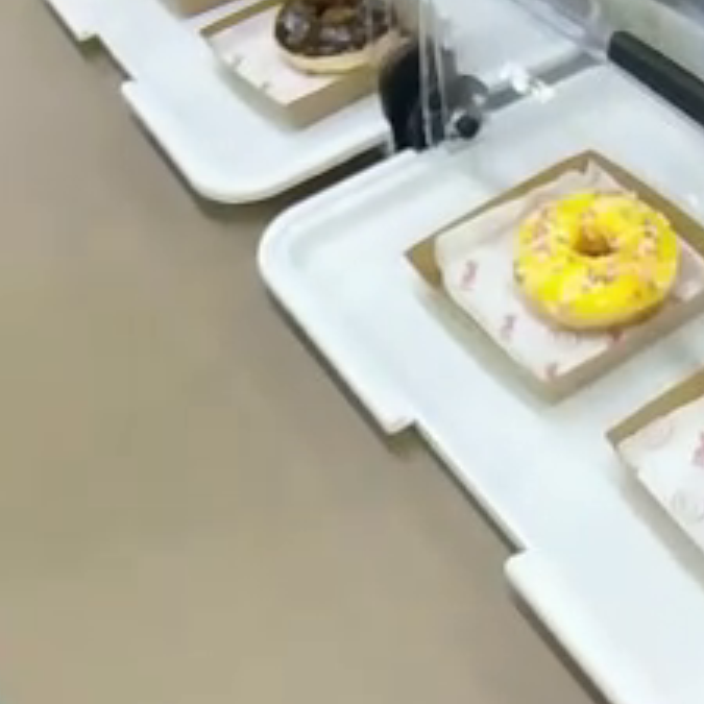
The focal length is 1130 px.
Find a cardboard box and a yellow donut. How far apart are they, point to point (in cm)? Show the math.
Cardboard box: at (614, 345), depth ≈ 60.4 cm
Yellow donut: at (596, 251), depth ≈ 64.6 cm
Offset in the image plane ≈ 5.8 cm
Depth offset = 64.6 - 60.4 = 4.2 cm
Distance = √(offset in the image plane² + depth offset²) = √(5.8² + 4.2²) = 7.2 cm
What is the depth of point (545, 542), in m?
0.545
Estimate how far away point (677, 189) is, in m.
0.681
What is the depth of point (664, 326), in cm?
61.1
